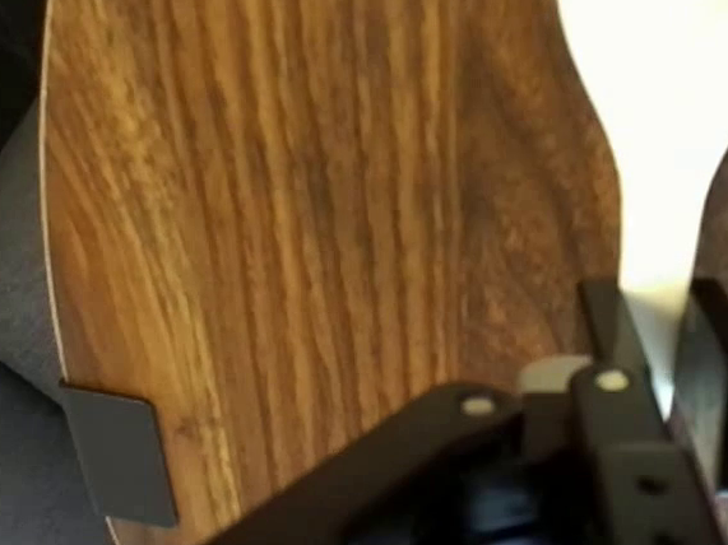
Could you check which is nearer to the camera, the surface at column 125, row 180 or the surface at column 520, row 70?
the surface at column 520, row 70

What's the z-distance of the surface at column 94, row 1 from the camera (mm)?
196 mm

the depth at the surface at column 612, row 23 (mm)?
141 mm

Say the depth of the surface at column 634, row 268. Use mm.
156 mm

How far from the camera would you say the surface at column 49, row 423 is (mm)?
1389 mm

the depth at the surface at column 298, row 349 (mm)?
234 mm

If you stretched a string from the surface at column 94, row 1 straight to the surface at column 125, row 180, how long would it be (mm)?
42 mm

